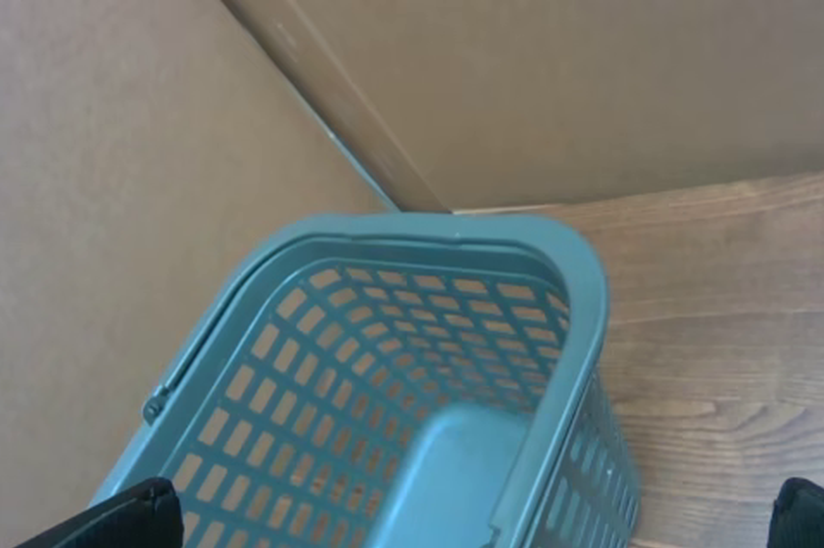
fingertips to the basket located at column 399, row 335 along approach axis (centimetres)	36
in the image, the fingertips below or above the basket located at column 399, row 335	below
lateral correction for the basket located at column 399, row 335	left
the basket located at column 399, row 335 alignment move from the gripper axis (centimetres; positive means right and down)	(-6, 16)
